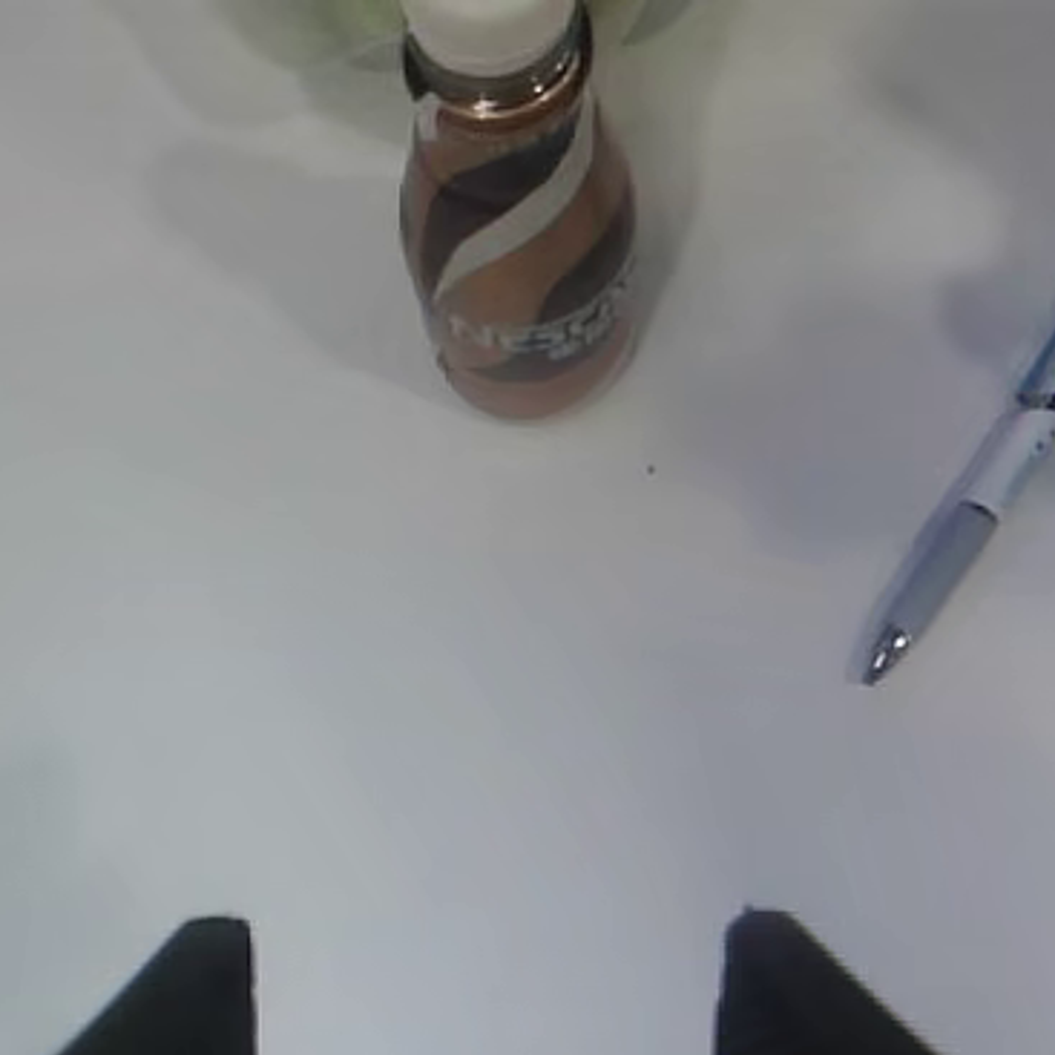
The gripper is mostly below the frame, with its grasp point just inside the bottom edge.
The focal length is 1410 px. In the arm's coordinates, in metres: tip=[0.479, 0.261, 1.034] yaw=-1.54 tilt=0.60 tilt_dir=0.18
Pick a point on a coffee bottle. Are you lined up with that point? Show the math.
Coffee bottle: at (521, 245)
Going straight down, the gripper lands at: (567, 988)
Error right in the image ≈ -0.007 m
Error up in the image ≈ 0.160 m
Image right, in the arm's axes = (cos(yaw), sin(yaw)) = (cos(-1.54), sin(-1.54)) = (0.031, -1.000)
Image up, in the arm's axes = (-sin(yaw), cos(yaw)) = (1.000, 0.031)
Move = error right * image right + error up * image up = -0.007 * (0.031, -1.000) + 0.160 * (1.000, 0.031) = (0.160, 0.012) m
Goal = tip + move = (0.479, 0.261) + (0.160, 0.012) = (0.639, 0.273) m
Length of the move = sqrt(0.160^2 + 0.012^2) = 0.160 m
Lined up (within 0.02 m)? 0.160 >= 0.02, so no
